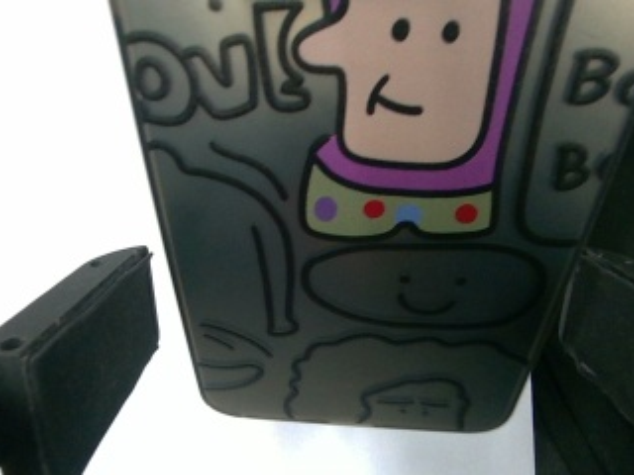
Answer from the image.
[INFO] closest to lens, the point at [444, 189] or the point at [193, 448]: The point at [444, 189].
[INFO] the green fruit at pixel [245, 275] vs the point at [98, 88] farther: Green fruit not found.
[INFO] extra camera distance the point at [417, 436] compared to the phone case at pixel [359, 246]: 9.1 cm.
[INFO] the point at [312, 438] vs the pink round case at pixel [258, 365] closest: Not in the image.
